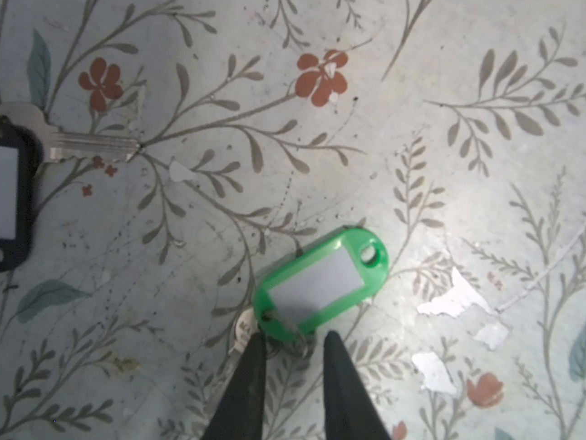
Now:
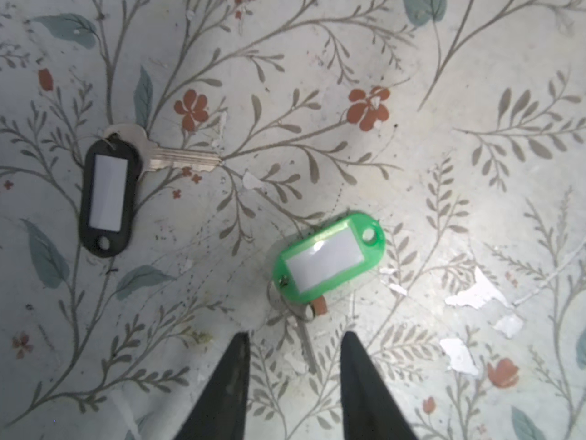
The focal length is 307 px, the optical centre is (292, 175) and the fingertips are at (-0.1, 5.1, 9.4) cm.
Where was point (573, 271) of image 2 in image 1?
[566, 269]
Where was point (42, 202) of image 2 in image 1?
out of view
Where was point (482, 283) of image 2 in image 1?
[461, 286]
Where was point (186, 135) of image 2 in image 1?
[96, 116]
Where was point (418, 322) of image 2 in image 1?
[386, 336]
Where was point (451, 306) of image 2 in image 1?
[424, 315]
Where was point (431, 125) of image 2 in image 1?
[398, 97]
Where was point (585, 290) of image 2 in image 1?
[580, 290]
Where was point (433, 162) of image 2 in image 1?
[402, 143]
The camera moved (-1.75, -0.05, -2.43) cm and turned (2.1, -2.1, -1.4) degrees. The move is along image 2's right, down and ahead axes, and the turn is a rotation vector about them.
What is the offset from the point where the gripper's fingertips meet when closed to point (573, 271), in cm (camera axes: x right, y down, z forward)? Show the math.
In image 1: (566, 269)
Lens distortion: small
Corrected for the turn = (566, 269) rotated by (-2.1, 2.1, 1.4) degrees = (588, 292)
Disparity in y = 292 − 271 = 21 px
Pixels from centre = 292 − 175 = 117 px
Depth = (focal length × move down − pixels from centre × move ahead) / disparity = (307 × (-0.05) − 117 × (-2.43)) / 21 = (-15.35 − (-284.31)) / 21 = 268.96 / 21 = 12.8 cm
Right of the camera ≈ 11.8 cm
Down from the camera ≈ 3.8 cm
Offset = (right, down, depth) − fingertips = (11.8, 3.8, 12.8) − (-0.1, 5.1, 9.4) = (11.9, -1.3, 3.4) cm
Between the fingers? no
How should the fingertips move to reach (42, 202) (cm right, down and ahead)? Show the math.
In image 1: out of view, so can't triangulate
Estimated depth ≈ 13.8 cm
Right of the camera = (x − centre x) × depth / focal length = (42 − 292) × 13.8 / 307 = -11.2 cm
Down from the camera = (y − centre y) × depth / focal length = (202 − 175) × 13.8 / 307 = 1.2 cm
Offset = (right, down, depth) − fingertips = (-11.2, 1.2, 13.8) − (-0.1, 5.1, 9.4) = (-11.1, -3.9, 4.4) cm
Between the fingers? no
